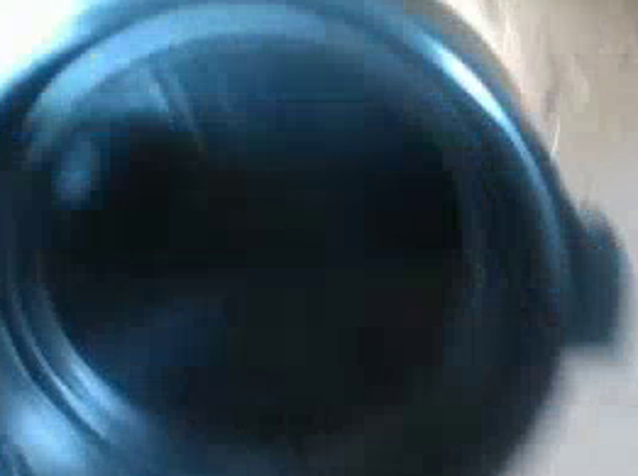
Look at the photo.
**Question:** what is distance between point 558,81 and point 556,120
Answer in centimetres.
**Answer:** 0.6 centimetres.

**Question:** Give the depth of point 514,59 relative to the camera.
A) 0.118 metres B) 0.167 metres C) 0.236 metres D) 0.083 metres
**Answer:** C)

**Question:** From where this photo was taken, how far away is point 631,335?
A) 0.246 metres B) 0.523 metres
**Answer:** A)

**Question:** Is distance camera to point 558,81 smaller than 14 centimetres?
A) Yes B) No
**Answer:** B)

